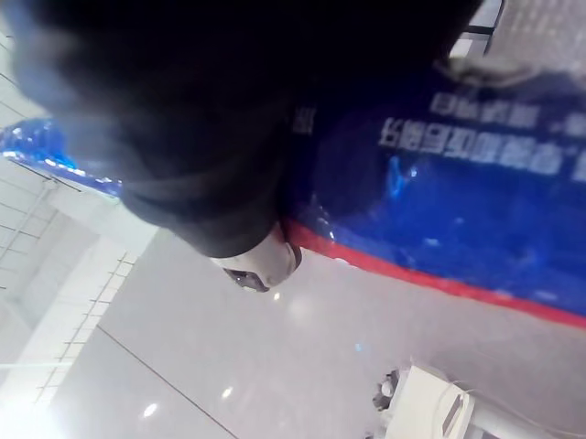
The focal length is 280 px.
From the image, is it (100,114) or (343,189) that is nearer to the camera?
(100,114)

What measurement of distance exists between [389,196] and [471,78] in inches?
1.21

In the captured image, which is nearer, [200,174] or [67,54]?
[67,54]

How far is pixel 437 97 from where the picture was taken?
0.06m

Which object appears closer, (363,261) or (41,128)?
(363,261)

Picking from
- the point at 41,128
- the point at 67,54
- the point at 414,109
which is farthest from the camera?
the point at 41,128

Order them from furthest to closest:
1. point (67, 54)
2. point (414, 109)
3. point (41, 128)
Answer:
point (41, 128), point (414, 109), point (67, 54)

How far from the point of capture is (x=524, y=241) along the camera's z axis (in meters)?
0.06

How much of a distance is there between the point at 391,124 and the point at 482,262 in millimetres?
39

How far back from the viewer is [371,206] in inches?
2.93

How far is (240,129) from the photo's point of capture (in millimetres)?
63

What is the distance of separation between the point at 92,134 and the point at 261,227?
0.160 ft

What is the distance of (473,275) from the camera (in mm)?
66

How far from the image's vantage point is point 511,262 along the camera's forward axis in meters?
0.06

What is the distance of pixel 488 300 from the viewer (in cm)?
6.9

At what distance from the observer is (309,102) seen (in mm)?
73

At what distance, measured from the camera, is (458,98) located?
62mm

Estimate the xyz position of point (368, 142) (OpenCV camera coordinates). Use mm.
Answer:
(21, -23, 71)

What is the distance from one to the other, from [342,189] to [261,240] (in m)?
0.03

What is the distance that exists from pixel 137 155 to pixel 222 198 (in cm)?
2.2

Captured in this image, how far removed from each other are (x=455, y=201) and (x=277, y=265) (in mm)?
61

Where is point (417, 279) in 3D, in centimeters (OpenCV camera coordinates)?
(3.6, 1.3, 7.5)

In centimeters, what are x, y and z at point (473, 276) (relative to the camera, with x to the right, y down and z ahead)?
(4.5, 1.1, 6.6)
